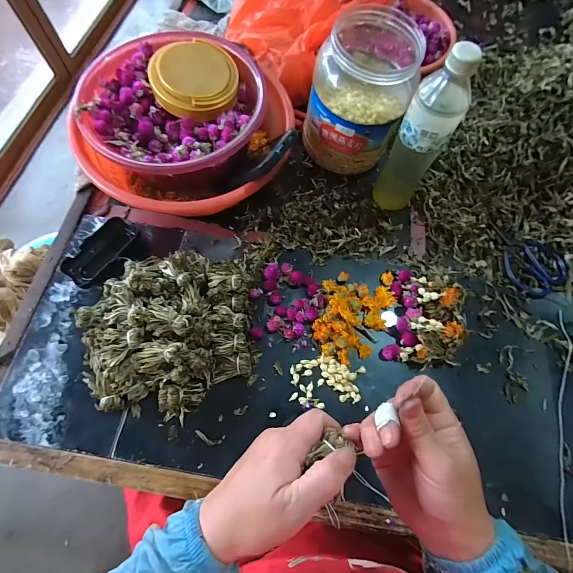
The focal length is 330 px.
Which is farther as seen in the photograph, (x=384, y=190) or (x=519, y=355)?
(x=384, y=190)

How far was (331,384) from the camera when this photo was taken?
1.369ft

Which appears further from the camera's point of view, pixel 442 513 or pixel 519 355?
pixel 519 355

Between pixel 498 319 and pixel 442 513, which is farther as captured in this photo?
pixel 498 319

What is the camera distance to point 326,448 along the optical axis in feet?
0.84

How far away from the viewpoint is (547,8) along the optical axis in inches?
29.64

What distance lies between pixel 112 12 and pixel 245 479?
7.268 ft

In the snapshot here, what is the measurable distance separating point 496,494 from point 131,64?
28.98 inches

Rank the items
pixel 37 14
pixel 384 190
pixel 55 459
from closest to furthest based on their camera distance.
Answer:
1. pixel 55 459
2. pixel 384 190
3. pixel 37 14

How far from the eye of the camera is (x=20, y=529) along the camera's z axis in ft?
2.89

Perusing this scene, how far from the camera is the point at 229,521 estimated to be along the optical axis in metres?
0.23

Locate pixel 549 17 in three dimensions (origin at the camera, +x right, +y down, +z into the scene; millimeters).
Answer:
(601, -616, 746)

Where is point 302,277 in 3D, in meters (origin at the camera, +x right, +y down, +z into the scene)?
(0.023, -0.013, 0.464)

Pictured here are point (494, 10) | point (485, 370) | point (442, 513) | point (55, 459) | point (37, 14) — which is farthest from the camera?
point (37, 14)

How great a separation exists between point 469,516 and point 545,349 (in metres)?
0.31

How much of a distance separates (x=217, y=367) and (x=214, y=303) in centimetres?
8.3

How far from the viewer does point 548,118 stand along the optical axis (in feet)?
1.54

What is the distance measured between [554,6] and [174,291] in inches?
41.64

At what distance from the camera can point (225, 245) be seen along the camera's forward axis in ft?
1.61

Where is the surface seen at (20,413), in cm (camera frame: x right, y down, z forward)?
(-32.0, 15.3, 39.3)

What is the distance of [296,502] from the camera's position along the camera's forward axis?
0.22 m

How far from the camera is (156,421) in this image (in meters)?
0.40

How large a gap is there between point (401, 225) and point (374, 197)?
65mm
